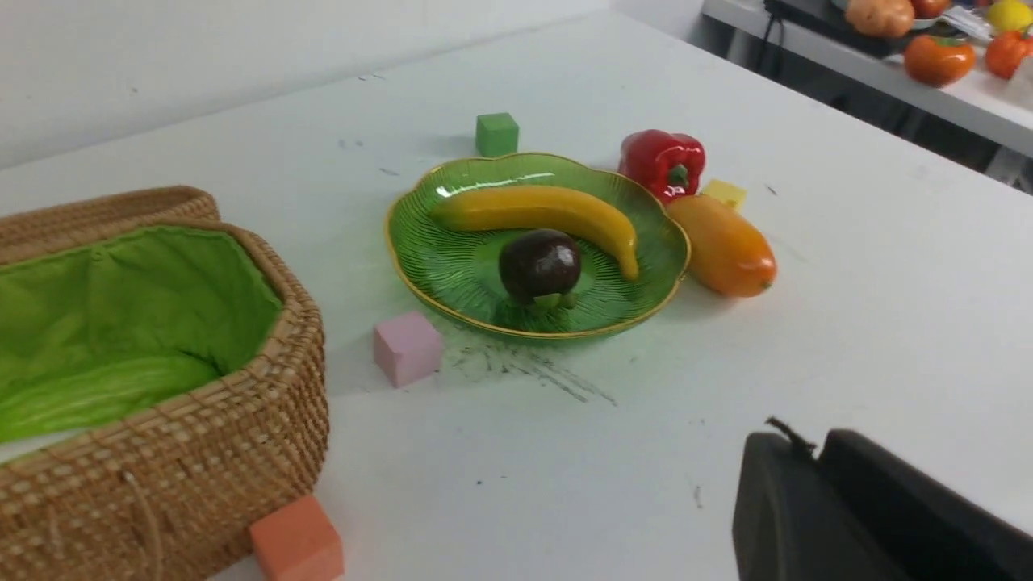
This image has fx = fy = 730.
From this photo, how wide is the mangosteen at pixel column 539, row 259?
6.1 cm
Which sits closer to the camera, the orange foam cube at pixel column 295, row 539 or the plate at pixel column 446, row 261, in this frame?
the orange foam cube
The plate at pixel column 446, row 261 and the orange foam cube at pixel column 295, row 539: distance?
28.4 cm
